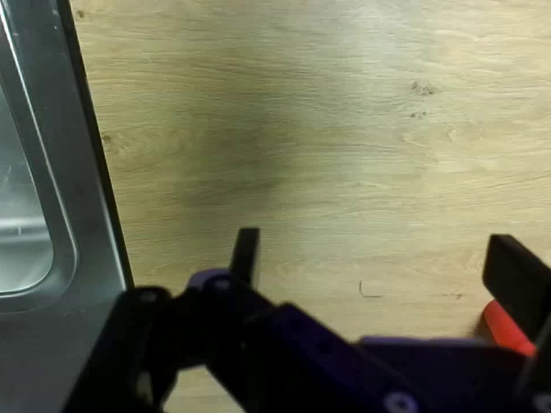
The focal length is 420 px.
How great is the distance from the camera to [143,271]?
0.519 m

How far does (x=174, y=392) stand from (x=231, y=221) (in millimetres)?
301

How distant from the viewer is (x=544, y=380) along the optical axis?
7.3 centimetres

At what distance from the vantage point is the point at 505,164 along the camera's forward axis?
1.522ft

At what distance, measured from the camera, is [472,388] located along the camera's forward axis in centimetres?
8.2

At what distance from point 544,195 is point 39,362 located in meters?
0.688

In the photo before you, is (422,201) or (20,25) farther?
(422,201)

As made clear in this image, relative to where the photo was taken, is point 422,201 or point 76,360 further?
point 76,360

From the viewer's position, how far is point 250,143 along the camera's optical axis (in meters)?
0.447

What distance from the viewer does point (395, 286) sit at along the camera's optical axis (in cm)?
53.7

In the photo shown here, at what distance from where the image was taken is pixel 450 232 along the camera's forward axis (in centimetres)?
50.2

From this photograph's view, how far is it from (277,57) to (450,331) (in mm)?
429

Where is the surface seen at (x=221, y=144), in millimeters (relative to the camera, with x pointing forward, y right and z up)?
(447, -57, 66)

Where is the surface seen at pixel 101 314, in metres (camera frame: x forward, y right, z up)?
(0.552, -0.225, -0.141)

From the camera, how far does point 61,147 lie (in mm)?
445

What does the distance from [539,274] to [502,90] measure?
367mm
